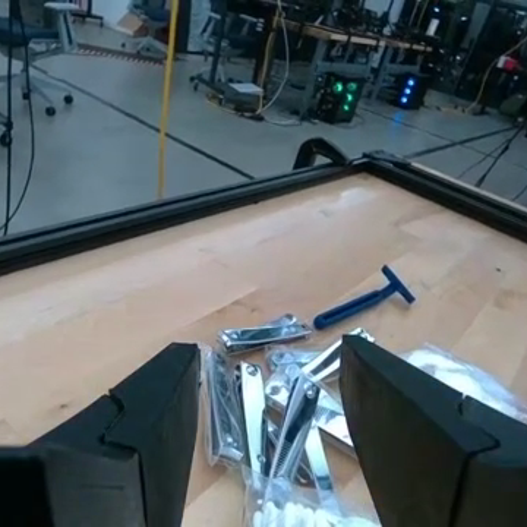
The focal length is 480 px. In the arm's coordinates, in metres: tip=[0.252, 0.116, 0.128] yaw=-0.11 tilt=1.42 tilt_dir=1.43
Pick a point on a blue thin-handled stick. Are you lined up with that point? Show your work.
Blue thin-handled stick: pixel (366, 299)
Spot straight below the gripper: below the picture
Error right in the picture ≈ 0.137 m
Error up in the picture ≈ 0.248 m
Picture right, in the arm's axes = (cos(yaw), sin(yaw)) = (cos(-0.11), sin(-0.11)) = (0.994, -0.110)
Picture up, in the arm's axes = (-sin(yaw), cos(yaw)) = (0.110, 0.994)
Move = error right * picture right + error up * picture up = 0.137 * (0.994, -0.110) + 0.248 * (0.110, 0.994) = (0.163, 0.231) m
Goal = tip + move = (0.252, 0.116) + (0.163, 0.231) = (0.415, 0.347) m
Length of the move = sqrt(0.163^2 + 0.231^2) = 0.283 m
Lined up (within 0.02 m)? 0.283 >= 0.02, so no
